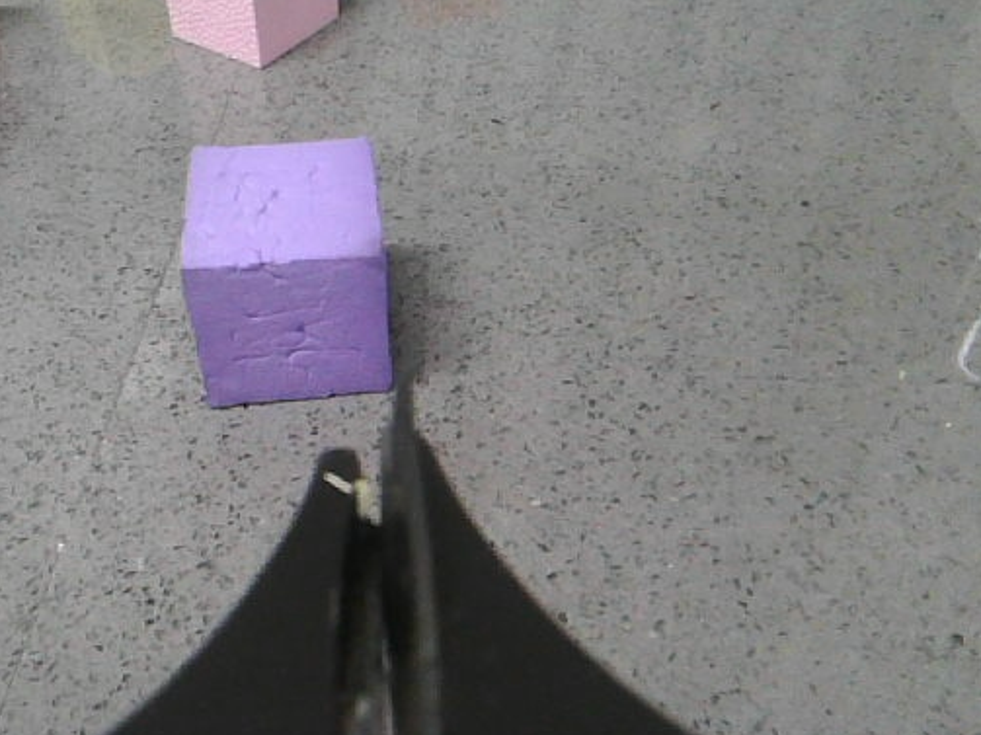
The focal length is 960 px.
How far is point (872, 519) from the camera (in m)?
0.262
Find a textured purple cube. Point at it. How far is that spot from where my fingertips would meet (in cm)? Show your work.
Where the fingertips would meet: pixel (384, 519), depth ≈ 11.7 cm
Textured purple cube: pixel (281, 258), depth ≈ 26.9 cm
Forward = object depth − fingertip depth = 26.9 − 11.7 = 15.2 cm
Right of the fingertips ≈ -2.5 cm
Down from the fingertips ≈ -3.1 cm
Distance = √(forward² + right² + down²) = √(15.2² + (-2.5)² + (-3.1)²) = 15.7 cm
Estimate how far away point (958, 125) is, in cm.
39.7
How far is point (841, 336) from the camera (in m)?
0.313
